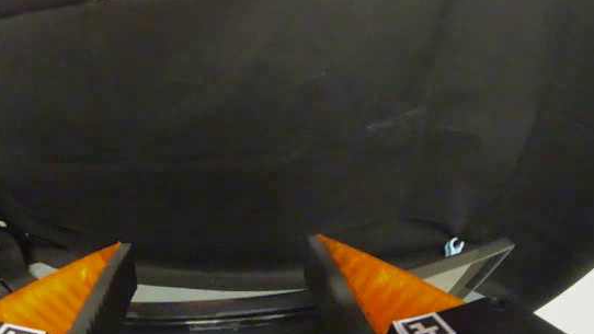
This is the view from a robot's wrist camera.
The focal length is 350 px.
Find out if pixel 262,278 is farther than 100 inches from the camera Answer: no
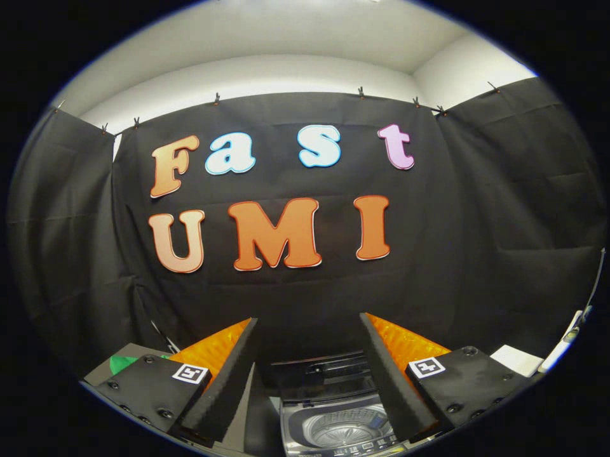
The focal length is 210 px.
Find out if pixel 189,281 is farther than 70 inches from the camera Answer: no
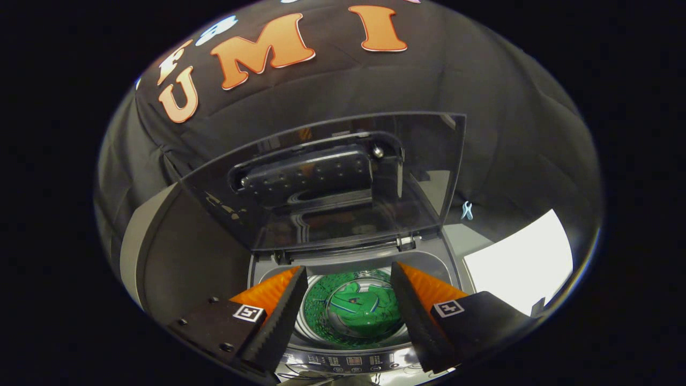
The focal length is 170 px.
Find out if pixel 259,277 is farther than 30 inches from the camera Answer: no
